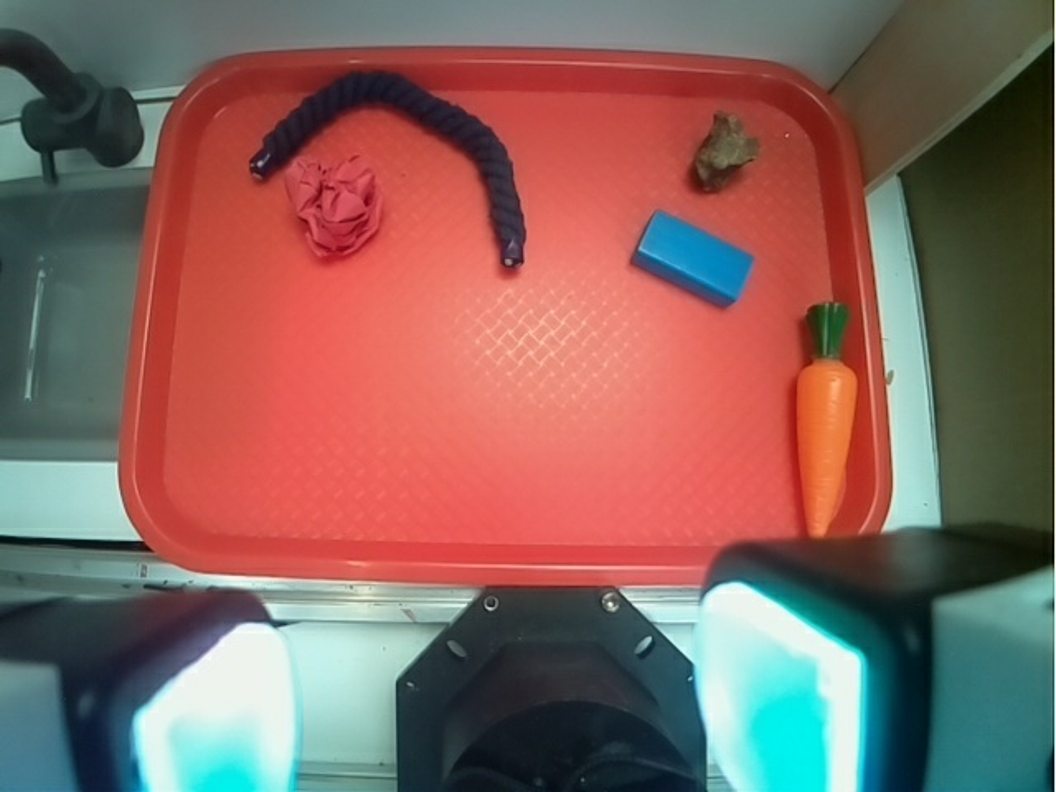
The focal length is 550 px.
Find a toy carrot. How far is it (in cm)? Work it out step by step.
Location: (824, 419)
Opposite edges: (796, 419), (853, 419)
Size in pixels = 853 - 796 = 57 px
Physical size ~ 2.9 cm
Distance = focal length * physical size / size in pixels = 550 * 2.9 / 57 = 28.0 cm
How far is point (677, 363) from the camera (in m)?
0.305
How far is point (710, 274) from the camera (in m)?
0.299
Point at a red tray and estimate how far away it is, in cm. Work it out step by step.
Location: (495, 431)
Opposite edges: (136, 311), (878, 322)
Size in pixels = sqrt((878 - 136)**2 + (322 - 311)**2) = 742 px
Physical size ~ 41.6 cm
Distance = focal length * physical size / size in pixels = 550 * 41.6 / 742 = 30.8 cm
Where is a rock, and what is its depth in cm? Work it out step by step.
Location: (723, 150)
Opposite edges: (693, 174), (745, 127)
Size in pixels = sqrt((745 - 693)**2 + (174 - 127)**2) = 70 px
Physical size ~ 3.7 cm
Distance = focal length * physical size / size in pixels = 550 * 3.7 / 70 = 29.1 cm
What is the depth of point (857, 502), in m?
0.287
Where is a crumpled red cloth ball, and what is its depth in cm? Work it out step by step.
Location: (335, 203)
Opposite edges: (328, 164), (343, 257)
Size in pixels = sqrt((343 - 328)**2 + (257 - 164)**2) = 94 px
Physical size ~ 5.0 cm
Distance = focal length * physical size / size in pixels = 550 * 5.0 / 94 = 29.3 cm
